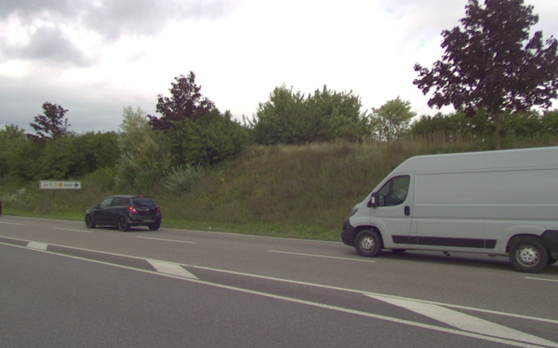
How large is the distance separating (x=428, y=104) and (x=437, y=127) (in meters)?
7.47

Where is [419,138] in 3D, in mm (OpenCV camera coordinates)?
(8031, -1974, 27154)

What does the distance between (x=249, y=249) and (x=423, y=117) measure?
60.6 feet

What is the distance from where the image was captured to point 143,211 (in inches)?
715

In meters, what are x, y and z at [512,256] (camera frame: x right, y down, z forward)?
(4.65, 1.60, 9.48)

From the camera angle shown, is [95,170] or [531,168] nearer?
[531,168]

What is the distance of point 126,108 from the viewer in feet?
110

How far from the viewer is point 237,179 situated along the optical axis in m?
27.7

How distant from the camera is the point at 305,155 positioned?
27360 millimetres

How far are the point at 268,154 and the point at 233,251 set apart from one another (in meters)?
18.0

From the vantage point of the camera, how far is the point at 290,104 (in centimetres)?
3608

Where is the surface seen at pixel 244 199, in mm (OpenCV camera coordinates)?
(-1877, 1329, 24727)

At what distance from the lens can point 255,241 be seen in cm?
1556

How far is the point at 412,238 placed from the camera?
10614 millimetres

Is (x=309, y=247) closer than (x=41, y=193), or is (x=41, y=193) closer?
(x=309, y=247)

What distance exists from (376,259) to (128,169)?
946 inches

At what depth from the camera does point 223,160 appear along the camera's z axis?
101 feet

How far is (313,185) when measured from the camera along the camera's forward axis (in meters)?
22.9

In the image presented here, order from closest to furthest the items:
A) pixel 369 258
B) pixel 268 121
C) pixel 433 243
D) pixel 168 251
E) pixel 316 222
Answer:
pixel 433 243
pixel 369 258
pixel 168 251
pixel 316 222
pixel 268 121

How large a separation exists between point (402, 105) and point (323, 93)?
7.65 m

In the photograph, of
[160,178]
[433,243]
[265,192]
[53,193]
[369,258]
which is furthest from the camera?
[53,193]

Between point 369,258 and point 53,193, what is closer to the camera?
point 369,258

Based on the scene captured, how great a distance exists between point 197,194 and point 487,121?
16.3m
